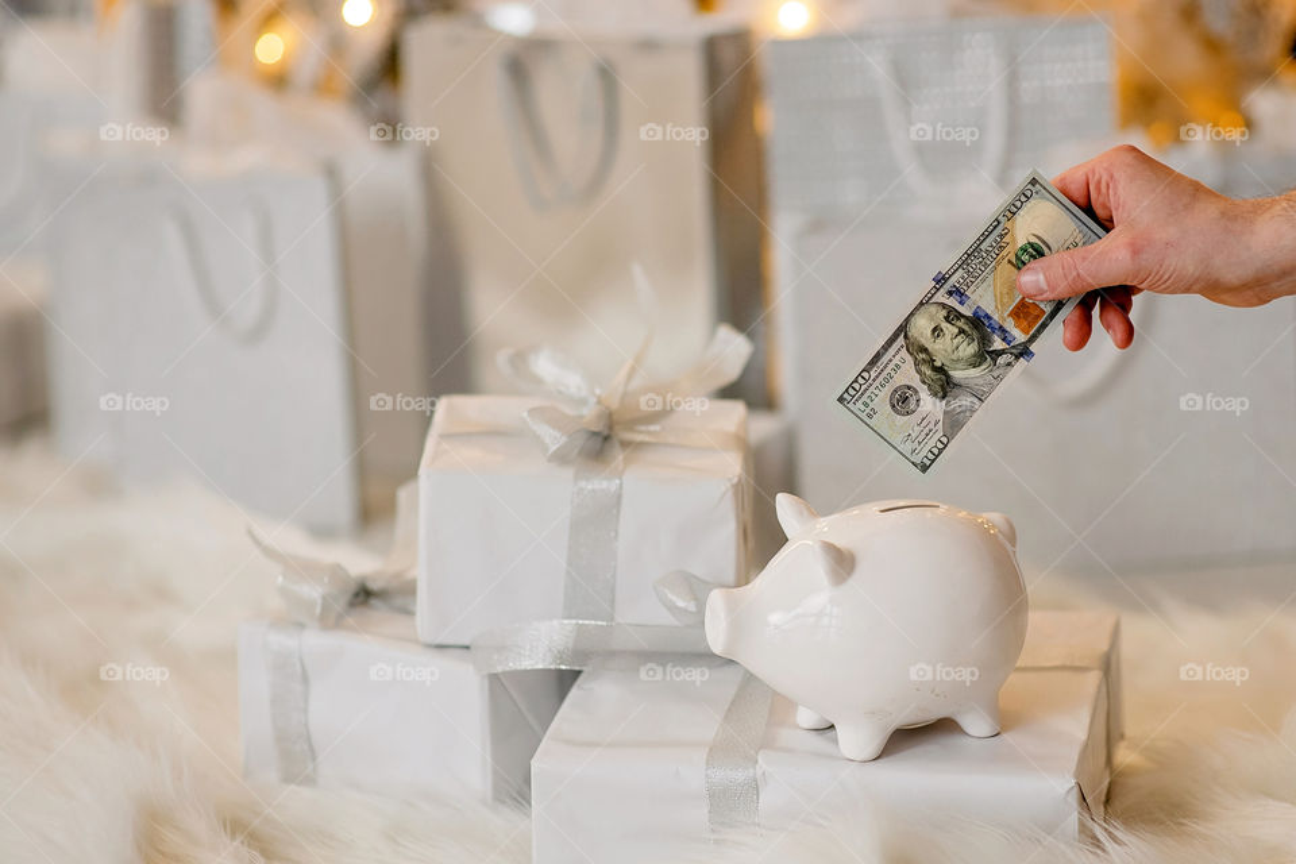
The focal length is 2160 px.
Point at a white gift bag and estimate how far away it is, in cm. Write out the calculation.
Pixel: (249, 324)
Endpoints: (62, 254), (429, 397)
Size in pixels = √((429 - 62)² + (397 - 254)²) = 394 px
True size ≈ 34.8 cm
Depth = focal length × true size / size in pixels = 2160 × 34.8 / 394 = 190.8 cm
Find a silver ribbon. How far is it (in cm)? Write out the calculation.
Pixel: (605, 442)
Endpoints: (564, 617), (651, 288)
Size in pixels = √((651 - 564)² + (617 - 288)²) = 340 px
True size ≈ 19.5 cm
Depth = focal length × true size / size in pixels = 2160 × 19.5 / 340 = 123.9 cm
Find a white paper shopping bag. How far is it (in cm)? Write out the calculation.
Pixel: (594, 184)
Endpoints: (435, 16), (762, 400)
Size in pixels = √((762 - 435)² + (400 - 16)²) = 504 px
True size ≈ 43.0 cm
Depth = focal length × true size / size in pixels = 2160 × 43.0 / 504 = 184.3 cm
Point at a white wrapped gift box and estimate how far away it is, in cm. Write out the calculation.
Pixel: (533, 512)
Endpoints: (420, 536), (749, 493)
Size in pixels = √((749 - 420)² + (536 - 493)²) = 332 px
True size ≈ 18.8 cm
Depth = focal length × true size / size in pixels = 2160 × 18.8 / 332 = 122.3 cm
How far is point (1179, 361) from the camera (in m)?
1.622
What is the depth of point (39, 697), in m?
1.320
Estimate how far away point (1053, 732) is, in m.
1.137
